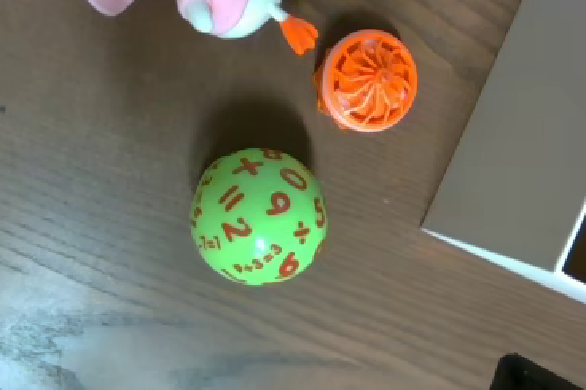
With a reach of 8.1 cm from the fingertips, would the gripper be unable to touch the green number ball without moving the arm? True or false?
True.

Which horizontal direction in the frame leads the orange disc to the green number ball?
Left.

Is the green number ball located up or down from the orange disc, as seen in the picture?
Down.

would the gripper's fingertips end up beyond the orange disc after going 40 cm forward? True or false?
True.

